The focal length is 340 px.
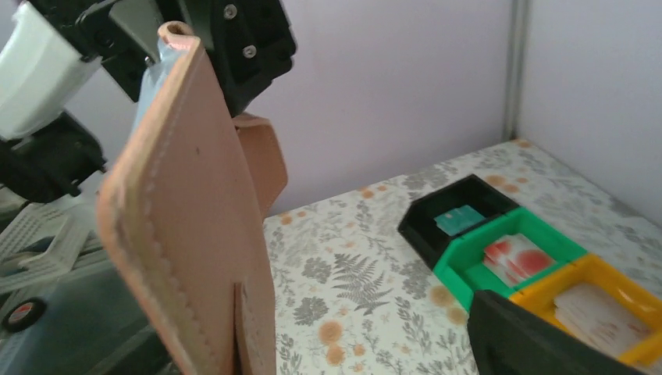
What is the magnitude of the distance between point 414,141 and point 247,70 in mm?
714

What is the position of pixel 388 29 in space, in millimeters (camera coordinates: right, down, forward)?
(113, -325, 674)

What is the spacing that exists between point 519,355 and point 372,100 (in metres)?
0.72

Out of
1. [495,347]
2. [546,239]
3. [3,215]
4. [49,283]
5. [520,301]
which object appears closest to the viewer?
[495,347]

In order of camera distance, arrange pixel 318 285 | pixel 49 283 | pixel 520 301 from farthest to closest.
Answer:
pixel 49 283, pixel 318 285, pixel 520 301

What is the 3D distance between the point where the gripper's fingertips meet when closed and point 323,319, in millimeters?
514

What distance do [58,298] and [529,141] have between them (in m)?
1.18

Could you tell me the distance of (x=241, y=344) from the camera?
0.07 meters

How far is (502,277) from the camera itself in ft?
1.78

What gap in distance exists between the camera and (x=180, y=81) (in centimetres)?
7.3

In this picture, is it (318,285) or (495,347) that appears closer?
(495,347)

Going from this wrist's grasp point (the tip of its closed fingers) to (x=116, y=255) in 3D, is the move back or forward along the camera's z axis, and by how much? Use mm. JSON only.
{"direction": "back", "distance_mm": 50}

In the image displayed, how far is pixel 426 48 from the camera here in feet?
2.34

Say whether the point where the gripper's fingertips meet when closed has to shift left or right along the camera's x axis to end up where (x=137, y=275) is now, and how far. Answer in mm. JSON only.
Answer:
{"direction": "left", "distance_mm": 29}

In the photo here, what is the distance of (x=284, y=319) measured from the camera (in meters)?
0.59

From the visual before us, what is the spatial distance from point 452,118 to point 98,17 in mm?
786

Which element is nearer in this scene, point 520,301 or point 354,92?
point 520,301

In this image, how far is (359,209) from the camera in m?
0.77

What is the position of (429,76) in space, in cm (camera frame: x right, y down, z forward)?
(21.8, -25.5, 75.0)

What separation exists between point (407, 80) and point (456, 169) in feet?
0.79

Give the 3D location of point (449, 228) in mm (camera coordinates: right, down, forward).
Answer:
(224, 73, 643)

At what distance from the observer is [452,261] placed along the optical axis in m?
0.55

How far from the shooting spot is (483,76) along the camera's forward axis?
776 millimetres

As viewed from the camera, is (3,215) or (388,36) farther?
(3,215)

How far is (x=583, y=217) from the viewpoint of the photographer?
0.61 m

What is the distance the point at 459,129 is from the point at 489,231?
1.234 ft

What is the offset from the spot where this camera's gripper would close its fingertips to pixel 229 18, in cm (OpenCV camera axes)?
(-5.1, -11.5, 6.1)
